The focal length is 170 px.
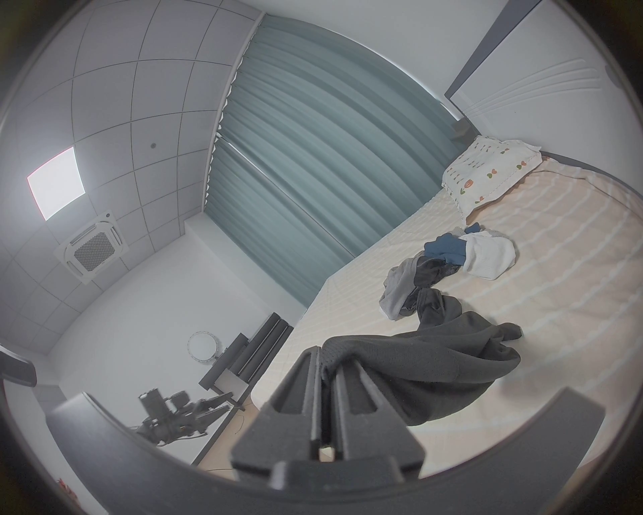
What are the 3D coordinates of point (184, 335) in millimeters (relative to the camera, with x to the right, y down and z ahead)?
(-2222, 1268, 2219)

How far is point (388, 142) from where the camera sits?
1272mm

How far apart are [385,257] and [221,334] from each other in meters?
2.87

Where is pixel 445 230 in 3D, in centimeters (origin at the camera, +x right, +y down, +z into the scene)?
(56.4, -12.2, 67.7)

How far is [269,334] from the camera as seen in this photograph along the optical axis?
2.65 m

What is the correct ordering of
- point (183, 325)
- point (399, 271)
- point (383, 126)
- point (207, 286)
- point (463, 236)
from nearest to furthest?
point (463, 236) < point (399, 271) < point (383, 126) < point (183, 325) < point (207, 286)

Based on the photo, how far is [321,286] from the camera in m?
2.68

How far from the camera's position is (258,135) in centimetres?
169.3

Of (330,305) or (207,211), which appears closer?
(330,305)

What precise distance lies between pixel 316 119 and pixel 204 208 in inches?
109.08

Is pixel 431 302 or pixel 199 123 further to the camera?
pixel 199 123

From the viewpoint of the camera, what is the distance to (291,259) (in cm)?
262.3

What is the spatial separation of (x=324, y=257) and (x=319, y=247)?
16.0 cm

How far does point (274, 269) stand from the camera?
9.786ft

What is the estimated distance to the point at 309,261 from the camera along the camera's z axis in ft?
8.15

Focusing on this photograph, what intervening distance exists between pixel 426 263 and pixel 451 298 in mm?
157

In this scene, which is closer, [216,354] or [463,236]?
[463,236]

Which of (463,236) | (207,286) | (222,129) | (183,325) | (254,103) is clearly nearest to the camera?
(463,236)

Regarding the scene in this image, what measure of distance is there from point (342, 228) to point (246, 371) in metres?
2.45

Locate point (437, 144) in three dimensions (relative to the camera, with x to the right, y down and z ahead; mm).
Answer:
(964, -932, 1109)

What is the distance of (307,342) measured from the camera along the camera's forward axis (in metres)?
1.05

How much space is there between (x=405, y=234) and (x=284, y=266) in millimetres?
2116

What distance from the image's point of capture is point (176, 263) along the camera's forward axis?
265.4 centimetres
